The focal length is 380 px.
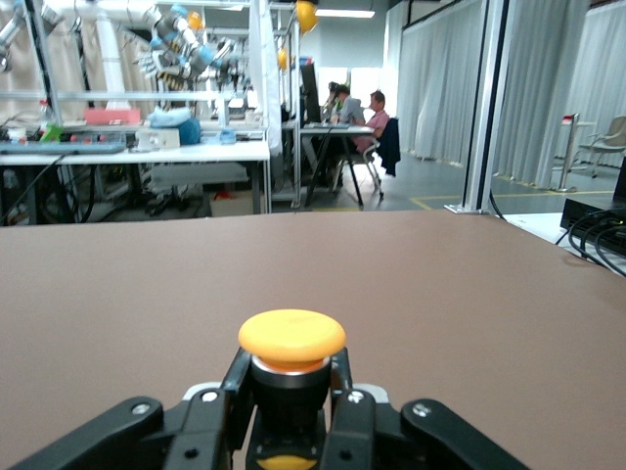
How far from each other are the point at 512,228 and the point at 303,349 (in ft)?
1.931

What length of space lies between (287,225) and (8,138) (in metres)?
1.950

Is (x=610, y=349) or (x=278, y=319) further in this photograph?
(x=610, y=349)

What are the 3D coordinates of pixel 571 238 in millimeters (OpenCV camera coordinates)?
(373, -1, 549)

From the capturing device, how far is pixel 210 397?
118 millimetres

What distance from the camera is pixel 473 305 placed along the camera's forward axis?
0.382 meters

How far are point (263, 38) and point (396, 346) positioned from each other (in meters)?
2.165

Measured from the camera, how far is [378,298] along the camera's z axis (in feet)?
1.299

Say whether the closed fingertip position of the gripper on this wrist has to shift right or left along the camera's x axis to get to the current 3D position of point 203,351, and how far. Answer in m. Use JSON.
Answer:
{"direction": "left", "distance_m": 0.082}

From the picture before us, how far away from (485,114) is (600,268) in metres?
0.311

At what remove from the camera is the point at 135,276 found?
0.438m

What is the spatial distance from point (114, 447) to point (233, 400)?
0.036 meters

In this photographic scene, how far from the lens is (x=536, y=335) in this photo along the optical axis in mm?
332

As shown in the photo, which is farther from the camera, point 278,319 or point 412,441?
point 278,319

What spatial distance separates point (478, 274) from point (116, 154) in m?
1.697

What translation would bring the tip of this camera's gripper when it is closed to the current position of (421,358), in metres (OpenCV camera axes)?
(0.094, 0.033, 0.138)

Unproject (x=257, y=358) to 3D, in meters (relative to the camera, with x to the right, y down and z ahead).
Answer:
(-0.020, 0.041, 0.130)

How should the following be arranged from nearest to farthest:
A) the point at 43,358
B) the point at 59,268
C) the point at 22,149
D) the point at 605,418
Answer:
the point at 605,418, the point at 43,358, the point at 59,268, the point at 22,149

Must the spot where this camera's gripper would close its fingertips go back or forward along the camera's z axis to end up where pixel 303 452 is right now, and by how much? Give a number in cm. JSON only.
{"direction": "back", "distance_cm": 4.2}

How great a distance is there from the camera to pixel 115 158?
1609 millimetres

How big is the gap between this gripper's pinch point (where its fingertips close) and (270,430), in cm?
3.6

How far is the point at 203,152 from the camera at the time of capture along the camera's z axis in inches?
71.21

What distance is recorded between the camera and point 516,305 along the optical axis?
0.380 m

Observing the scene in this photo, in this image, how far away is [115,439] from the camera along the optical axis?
9.7 centimetres

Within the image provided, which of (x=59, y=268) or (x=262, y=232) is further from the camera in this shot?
(x=262, y=232)

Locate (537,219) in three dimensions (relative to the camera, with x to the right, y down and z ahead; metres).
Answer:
(0.403, -0.035, 0.685)

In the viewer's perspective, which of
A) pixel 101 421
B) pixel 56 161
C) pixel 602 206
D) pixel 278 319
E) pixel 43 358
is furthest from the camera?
pixel 56 161
